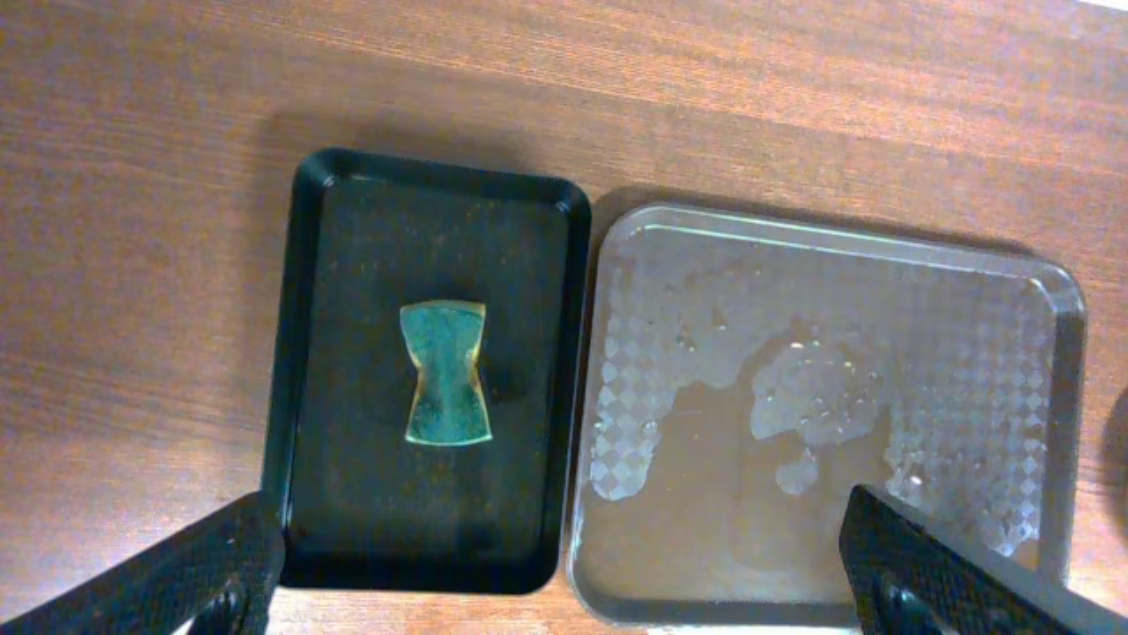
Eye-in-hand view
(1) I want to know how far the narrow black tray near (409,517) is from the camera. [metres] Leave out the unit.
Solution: 0.393
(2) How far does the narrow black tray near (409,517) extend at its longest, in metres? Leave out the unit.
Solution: 0.281
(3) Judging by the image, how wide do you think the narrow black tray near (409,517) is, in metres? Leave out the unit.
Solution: 0.194
